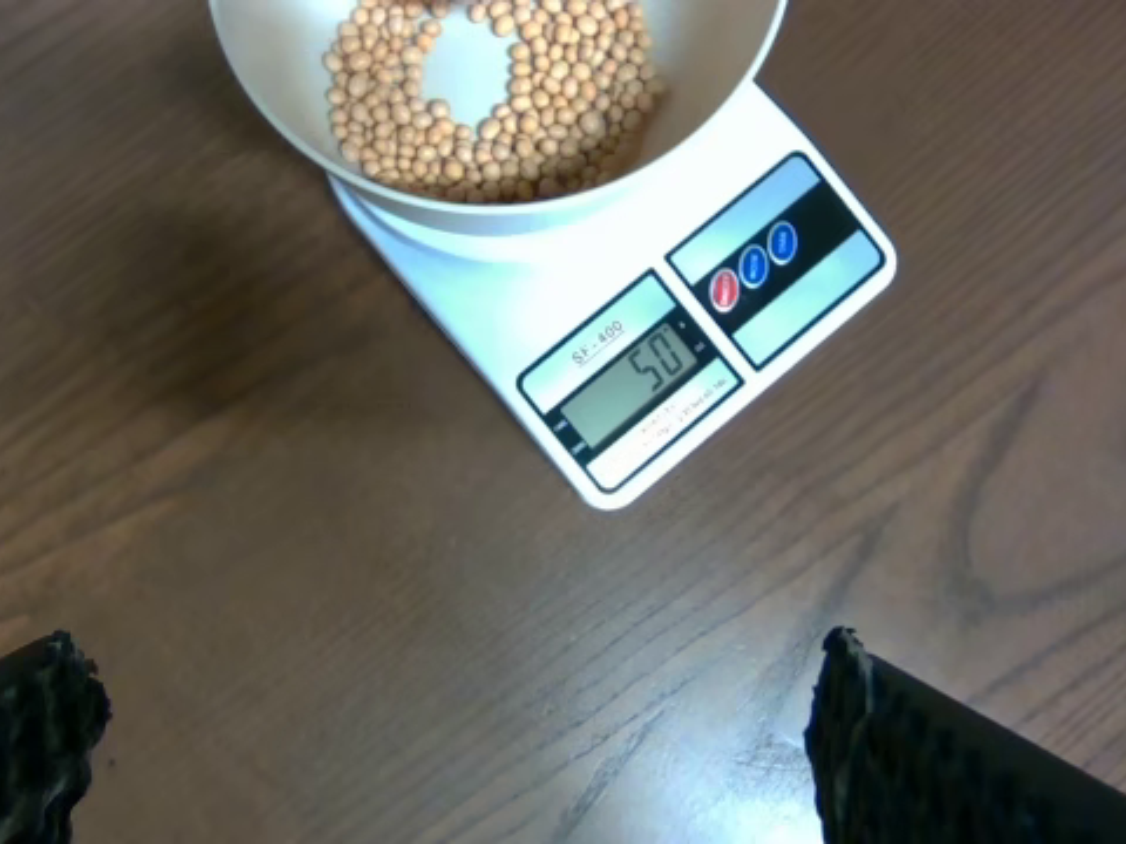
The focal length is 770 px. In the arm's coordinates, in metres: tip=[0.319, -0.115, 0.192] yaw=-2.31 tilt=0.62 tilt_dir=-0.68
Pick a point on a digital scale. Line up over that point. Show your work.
Digital scale: pixel (629, 317)
Where the gripper would land: (482, 593)
Gap right in the image ≈ 0.055 m
Gap up in the image ≈ 0.103 m
Image right, in the arm's axes = (cos(yaw), sin(yaw)) = (cos(-2.31), sin(-2.31)) = (-0.674, -0.739)
Image up, in the arm's axes = (-sin(yaw), cos(yaw)) = (0.739, -0.674)
Move = gap right × image right + gap up × image up = 0.055 × (-0.674, -0.739) + 0.103 × (0.739, -0.674) = (0.039, -0.110) m
Target = tip + move = (0.319, -0.115) + (0.039, -0.110) = (0.358, -0.225) m
Distance to move = √(0.039² + (-0.110)²) = 0.117 m
Already lined up (within 0.02 m)? 0.117 ≥ 0.02, so no
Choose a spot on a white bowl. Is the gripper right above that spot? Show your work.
White bowl: pixel (275, 62)
Where the gripper would land: (482, 593)
Gap right in the image ≈ -0.066 m
Gap up in the image ≈ 0.172 m
Image right, in the arm's axes = (cos(yaw), sin(yaw)) = (cos(-2.31), sin(-2.31)) = (-0.674, -0.739)
Image up, in the arm's axes = (-sin(yaw), cos(yaw)) = (0.739, -0.674)
Move = gap right × image right + gap up × image up = -0.066 × (-0.674, -0.739) + 0.172 × (0.739, -0.674) = (0.172, -0.067) m
Target = tip + move = (0.319, -0.115) + (0.172, -0.067) = (0.491, -0.182) m
Distance to move = √(0.172² + (-0.067)²) = 0.185 m
Lined up (within 0.02 m)? 0.185 ≥ 0.02, so no
